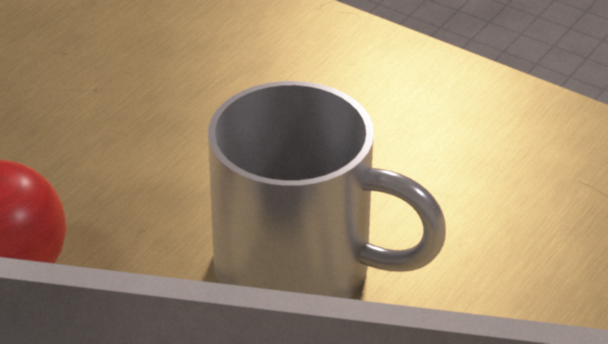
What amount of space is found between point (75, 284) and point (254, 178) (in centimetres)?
9.0

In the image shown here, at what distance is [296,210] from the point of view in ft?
2.175

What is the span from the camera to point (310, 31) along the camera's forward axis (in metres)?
0.868

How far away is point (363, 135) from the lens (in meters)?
0.692

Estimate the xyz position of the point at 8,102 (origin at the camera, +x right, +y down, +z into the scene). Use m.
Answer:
(-0.151, -0.035, 0.819)

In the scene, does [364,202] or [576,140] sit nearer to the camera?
[364,202]

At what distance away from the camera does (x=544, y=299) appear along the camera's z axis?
0.713 meters

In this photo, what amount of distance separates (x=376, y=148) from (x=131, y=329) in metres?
0.212

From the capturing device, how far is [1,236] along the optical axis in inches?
26.67

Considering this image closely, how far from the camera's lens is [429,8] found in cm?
220.9

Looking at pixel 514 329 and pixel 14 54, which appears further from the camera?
pixel 14 54

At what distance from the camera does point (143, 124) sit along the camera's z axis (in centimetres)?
80.6

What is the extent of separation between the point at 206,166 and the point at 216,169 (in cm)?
10.8

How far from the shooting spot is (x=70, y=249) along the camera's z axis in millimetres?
736

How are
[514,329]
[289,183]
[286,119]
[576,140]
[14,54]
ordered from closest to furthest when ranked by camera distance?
[514,329]
[289,183]
[286,119]
[576,140]
[14,54]

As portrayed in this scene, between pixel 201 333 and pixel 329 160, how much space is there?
0.456ft

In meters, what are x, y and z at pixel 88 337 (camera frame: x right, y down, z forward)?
(-0.085, 0.065, 0.629)

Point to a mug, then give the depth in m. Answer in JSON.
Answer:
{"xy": [308, 213], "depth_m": 0.665}
